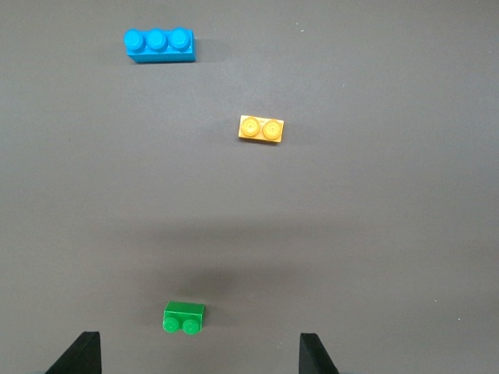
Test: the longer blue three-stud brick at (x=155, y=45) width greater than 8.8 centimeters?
no
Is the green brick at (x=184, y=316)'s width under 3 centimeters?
no
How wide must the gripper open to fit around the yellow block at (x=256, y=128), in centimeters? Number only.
3.2
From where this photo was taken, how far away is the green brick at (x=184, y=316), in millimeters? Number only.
547
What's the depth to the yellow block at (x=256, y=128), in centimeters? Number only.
47.4
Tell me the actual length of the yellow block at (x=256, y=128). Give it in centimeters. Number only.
5.9
